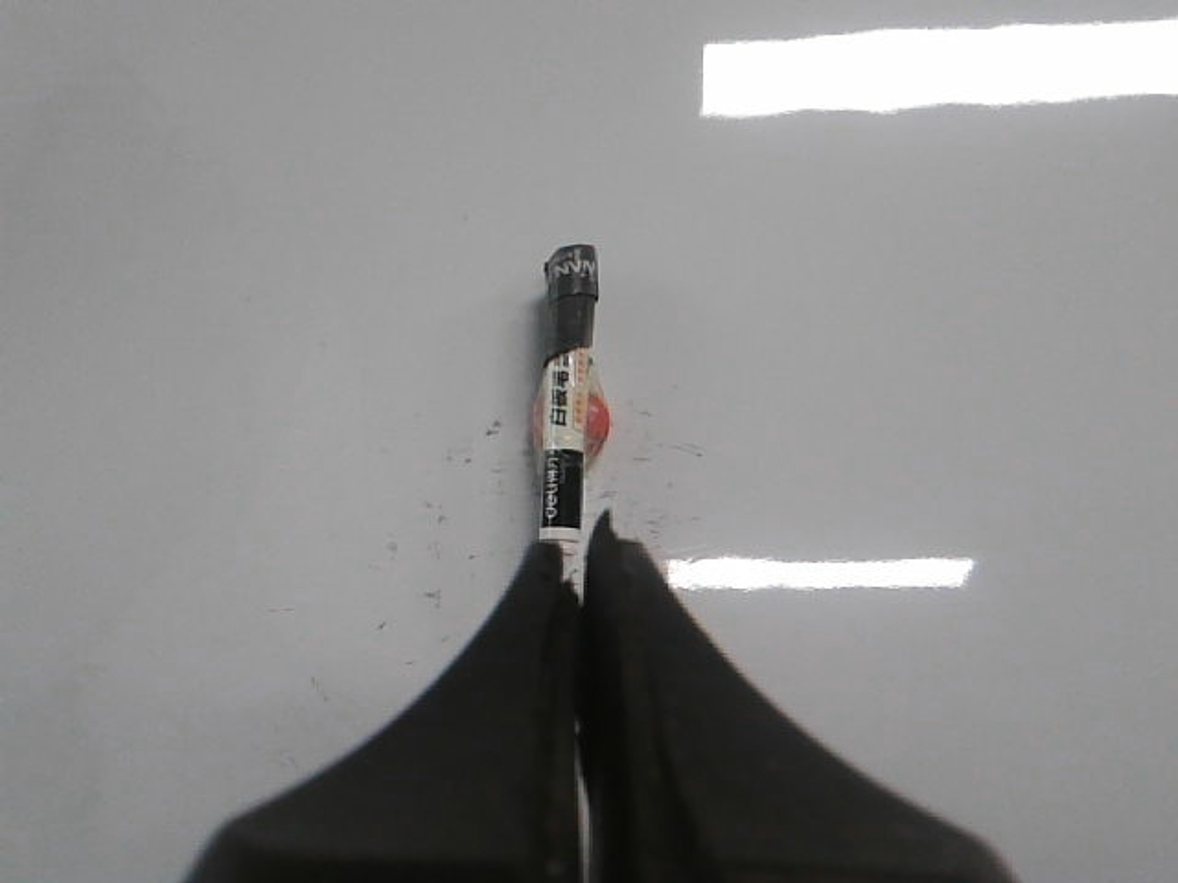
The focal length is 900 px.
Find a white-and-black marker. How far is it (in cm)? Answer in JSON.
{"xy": [571, 271], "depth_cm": 32.4}
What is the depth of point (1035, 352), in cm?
34.3
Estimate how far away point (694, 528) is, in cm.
32.8
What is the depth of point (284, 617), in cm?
32.0
